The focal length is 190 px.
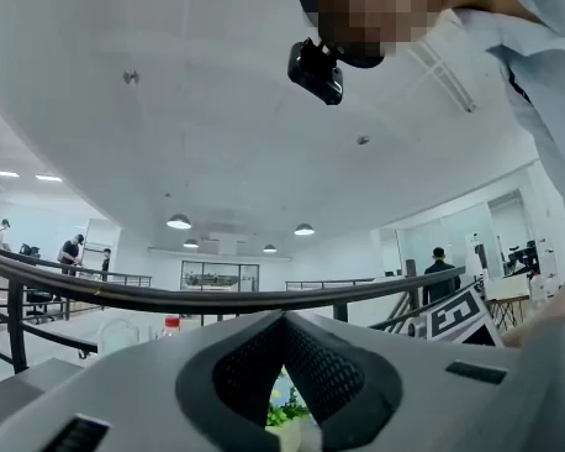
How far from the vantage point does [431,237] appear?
15.378ft

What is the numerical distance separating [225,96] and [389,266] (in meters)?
6.23

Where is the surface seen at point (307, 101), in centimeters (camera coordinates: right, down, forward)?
(38.7, -195.4, 258.0)

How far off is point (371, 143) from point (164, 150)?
14.312 ft

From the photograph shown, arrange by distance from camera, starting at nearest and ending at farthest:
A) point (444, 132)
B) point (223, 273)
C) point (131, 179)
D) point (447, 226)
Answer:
point (444, 132) → point (131, 179) → point (447, 226) → point (223, 273)

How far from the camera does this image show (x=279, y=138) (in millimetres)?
3383

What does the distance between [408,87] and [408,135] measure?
122.1 cm

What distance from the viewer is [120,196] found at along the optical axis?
3.41 metres

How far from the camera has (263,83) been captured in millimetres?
2271

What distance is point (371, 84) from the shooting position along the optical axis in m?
2.18

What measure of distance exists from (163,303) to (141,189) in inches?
206.01

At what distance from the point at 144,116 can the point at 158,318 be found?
7.18 metres

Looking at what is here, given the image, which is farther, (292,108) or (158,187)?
(158,187)

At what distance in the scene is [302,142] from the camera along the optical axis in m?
3.48

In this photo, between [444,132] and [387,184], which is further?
[387,184]

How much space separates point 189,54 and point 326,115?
2.27 metres

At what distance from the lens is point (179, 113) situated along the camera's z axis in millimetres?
2641

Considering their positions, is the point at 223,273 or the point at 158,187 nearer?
the point at 158,187

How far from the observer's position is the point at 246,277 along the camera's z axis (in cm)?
701.0

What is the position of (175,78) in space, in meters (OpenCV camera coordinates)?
(-1.553, -2.092, 2.035)

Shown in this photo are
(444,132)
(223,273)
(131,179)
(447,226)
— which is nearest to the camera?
(444,132)

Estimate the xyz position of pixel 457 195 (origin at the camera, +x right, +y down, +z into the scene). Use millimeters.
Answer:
(3092, -510, 2538)

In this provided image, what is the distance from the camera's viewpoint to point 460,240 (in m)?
3.83
